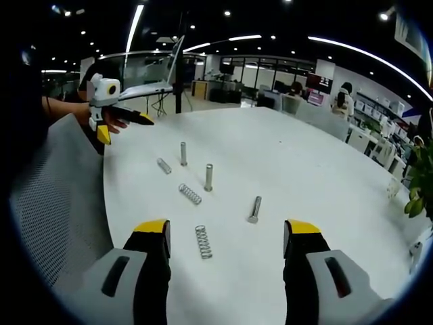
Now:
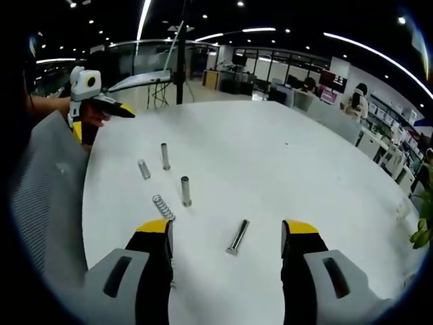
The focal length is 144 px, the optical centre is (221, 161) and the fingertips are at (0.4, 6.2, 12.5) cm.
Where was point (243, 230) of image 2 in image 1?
[258, 203]
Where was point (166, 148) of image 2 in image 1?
[184, 146]
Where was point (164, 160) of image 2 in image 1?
[182, 157]
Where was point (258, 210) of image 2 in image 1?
[265, 191]
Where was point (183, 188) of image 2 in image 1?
[207, 175]
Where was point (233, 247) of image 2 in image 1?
[253, 215]
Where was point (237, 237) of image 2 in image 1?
[255, 208]
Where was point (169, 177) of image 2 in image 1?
[188, 171]
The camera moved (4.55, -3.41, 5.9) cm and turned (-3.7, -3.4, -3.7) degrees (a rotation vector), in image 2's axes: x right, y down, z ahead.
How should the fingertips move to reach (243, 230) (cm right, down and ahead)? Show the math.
In image 1: (258, 203)
Lens distortion: too large to triangulate
Depth ≈ 19.2 cm
Right of the camera ≈ 3.2 cm
Down from the camera ≈ 10.2 cm
Offset = (right, down, depth) - fingertips = (3.2, 10.2, 19.2) - (0.4, 6.2, 12.5) = (2.8, 4.0, 6.7) cm
Would closing now pinch that exact spot? no
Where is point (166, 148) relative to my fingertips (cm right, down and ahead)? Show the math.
In image 1: (184, 146)
Lens distortion: too large to triangulate
Depth ≈ 25.7 cm
Right of the camera ≈ -10.5 cm
Down from the camera ≈ -2.4 cm
Offset = (right, down, depth) - fingertips = (-10.5, -2.4, 25.7) - (0.4, 6.2, 12.5) = (-10.9, -8.6, 13.2) cm
Would closing now pinch that exact spot? no
